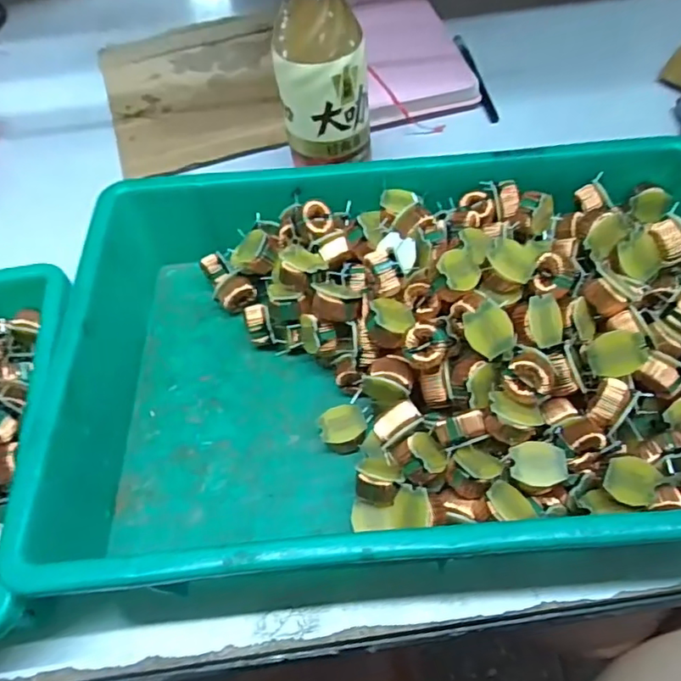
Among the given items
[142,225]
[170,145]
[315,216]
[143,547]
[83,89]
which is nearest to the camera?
[143,547]

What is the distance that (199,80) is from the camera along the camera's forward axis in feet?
2.056

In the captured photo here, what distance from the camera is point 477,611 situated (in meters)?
0.295

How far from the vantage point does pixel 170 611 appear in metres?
0.309

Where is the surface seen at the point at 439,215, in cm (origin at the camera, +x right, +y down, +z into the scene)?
(7.2, -8.7, 39.7)

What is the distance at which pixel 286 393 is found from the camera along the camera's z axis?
38.9 centimetres

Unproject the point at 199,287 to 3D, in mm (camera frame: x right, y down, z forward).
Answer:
(-113, -40, 458)

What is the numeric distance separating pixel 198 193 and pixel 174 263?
73mm

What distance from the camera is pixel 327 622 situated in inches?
11.74

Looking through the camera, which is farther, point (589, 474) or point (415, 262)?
point (415, 262)

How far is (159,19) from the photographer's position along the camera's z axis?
2.452 ft

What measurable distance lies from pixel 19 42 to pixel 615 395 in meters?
0.775

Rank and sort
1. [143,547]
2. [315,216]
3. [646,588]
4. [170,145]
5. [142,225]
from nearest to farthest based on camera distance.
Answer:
[646,588]
[143,547]
[315,216]
[142,225]
[170,145]

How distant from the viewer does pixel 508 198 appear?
1.309 feet

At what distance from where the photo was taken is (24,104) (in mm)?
647

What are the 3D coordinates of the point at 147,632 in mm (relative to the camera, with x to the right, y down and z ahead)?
(-111, 170, 307)

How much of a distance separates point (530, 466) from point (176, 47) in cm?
62.8

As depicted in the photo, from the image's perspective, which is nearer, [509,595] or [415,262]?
[509,595]

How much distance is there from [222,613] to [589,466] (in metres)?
0.231

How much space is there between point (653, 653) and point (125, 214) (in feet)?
1.678

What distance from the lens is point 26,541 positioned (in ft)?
0.882

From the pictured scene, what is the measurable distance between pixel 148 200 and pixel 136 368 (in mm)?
125

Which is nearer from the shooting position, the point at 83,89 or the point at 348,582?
the point at 348,582
